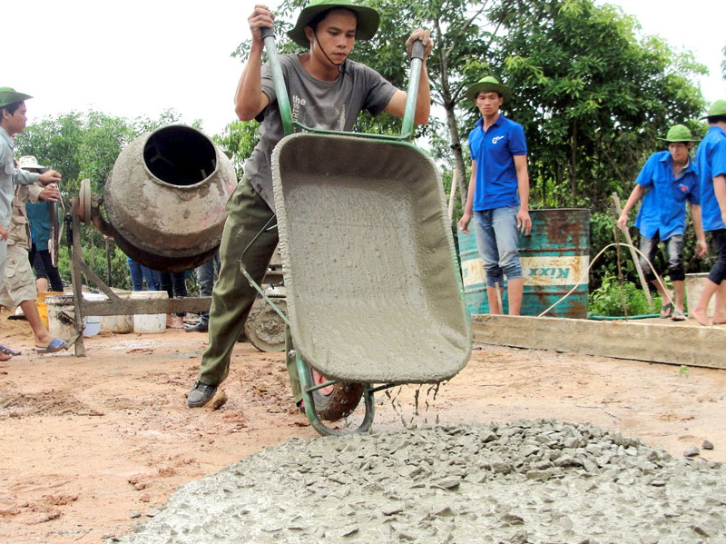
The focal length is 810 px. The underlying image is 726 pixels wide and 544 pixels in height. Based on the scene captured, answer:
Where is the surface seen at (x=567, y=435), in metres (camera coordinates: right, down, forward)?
(0.66, 0.53, 2.62)

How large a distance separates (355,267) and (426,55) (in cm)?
94

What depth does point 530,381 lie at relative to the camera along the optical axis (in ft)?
14.4

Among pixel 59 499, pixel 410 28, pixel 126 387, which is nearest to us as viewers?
pixel 59 499

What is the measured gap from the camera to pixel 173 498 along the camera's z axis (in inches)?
91.3

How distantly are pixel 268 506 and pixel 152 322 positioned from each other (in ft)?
22.0

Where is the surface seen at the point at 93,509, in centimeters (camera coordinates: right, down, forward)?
(-79, 69, 236)

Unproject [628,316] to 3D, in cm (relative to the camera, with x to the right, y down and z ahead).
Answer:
(256, 43, 783)

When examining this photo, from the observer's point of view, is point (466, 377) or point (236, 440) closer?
point (236, 440)

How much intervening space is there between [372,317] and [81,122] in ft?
89.7

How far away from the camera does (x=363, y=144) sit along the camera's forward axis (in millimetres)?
3030

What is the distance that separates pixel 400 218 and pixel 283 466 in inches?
44.3

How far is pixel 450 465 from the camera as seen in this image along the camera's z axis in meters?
2.35

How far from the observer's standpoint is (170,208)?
575 centimetres

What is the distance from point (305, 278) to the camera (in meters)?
2.93

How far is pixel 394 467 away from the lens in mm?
2378

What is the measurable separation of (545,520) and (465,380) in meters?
2.57

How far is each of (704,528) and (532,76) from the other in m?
11.1

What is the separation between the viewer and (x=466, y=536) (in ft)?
6.28

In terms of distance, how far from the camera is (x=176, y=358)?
19.6 feet

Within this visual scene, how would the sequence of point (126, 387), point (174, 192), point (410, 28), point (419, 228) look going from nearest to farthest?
point (419, 228), point (126, 387), point (174, 192), point (410, 28)

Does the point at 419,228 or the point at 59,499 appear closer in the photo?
the point at 59,499
